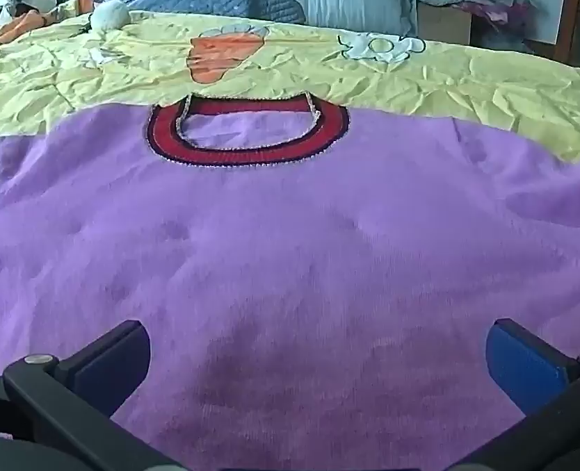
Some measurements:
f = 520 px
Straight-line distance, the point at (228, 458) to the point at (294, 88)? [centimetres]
About 37.6 cm
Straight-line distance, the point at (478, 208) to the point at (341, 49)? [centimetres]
About 33.3 cm
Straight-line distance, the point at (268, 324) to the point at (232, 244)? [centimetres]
About 6.6 cm
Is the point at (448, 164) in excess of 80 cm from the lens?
No
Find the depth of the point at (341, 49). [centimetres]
About 58.3 cm
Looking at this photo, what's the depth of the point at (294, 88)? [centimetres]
About 49.6 cm
